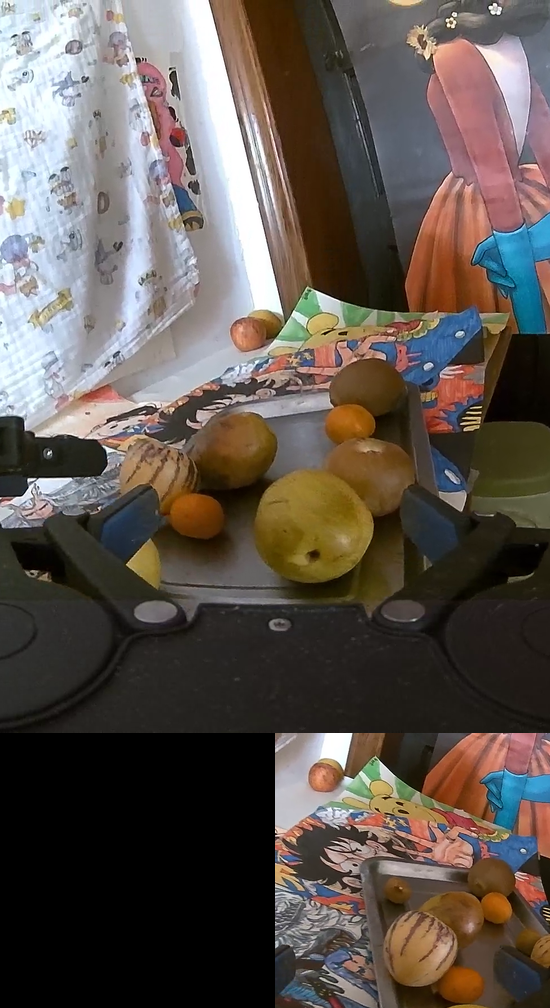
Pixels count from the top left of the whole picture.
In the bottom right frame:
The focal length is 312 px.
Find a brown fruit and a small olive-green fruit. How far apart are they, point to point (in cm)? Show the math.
Brown fruit: pixel (457, 915), depth ≈ 24.7 cm
Small olive-green fruit: pixel (396, 889), depth ≈ 31.2 cm
Offset across the image ≈ 5.2 cm
Depth offset = 31.2 − 24.7 = 6.5 cm
Straight-line distance = √(offset across the image² + depth offset²) = √(5.2² + 6.5²) = 8.3 cm
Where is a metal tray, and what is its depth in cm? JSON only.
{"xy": [379, 917], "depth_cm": 27.1}
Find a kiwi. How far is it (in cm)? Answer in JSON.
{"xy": [490, 877], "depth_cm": 34.9}
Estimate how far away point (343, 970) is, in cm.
21.1
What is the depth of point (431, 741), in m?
0.837
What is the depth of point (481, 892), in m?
0.351
